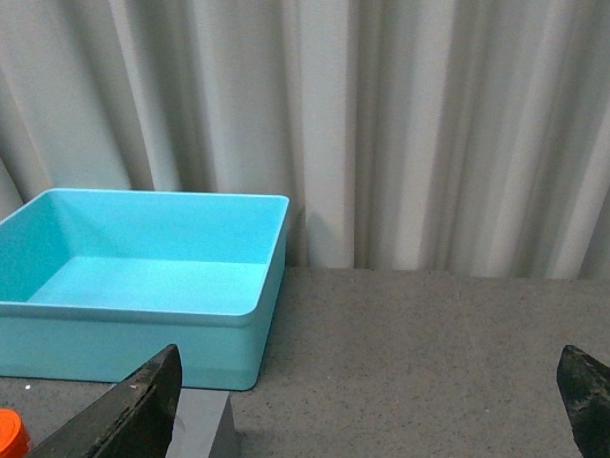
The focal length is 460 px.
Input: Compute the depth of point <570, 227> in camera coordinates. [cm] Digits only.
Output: 58.2
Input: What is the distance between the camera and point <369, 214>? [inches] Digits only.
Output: 24.5
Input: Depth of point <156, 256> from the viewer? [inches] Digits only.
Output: 25.0
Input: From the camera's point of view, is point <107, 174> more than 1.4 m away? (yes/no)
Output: No.
